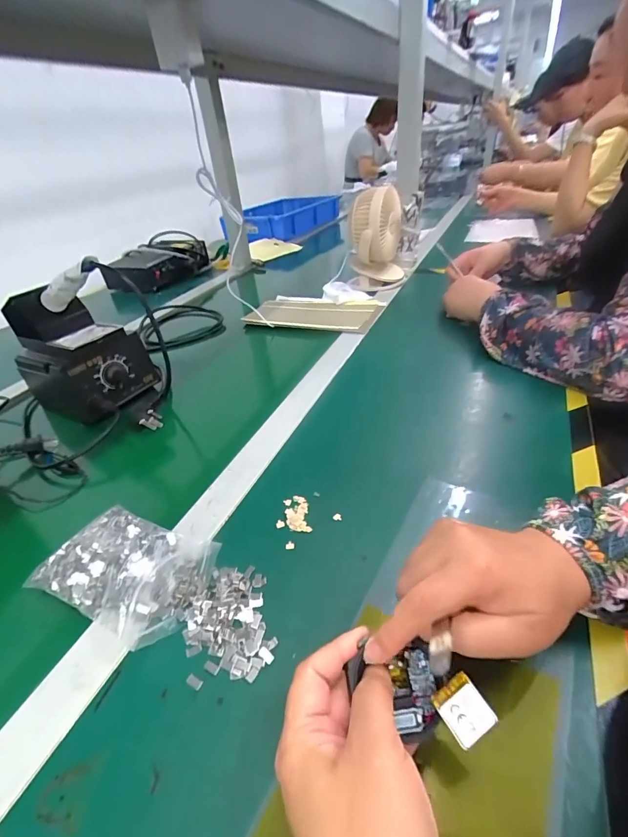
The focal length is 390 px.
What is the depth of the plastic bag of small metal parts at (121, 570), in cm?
31.3
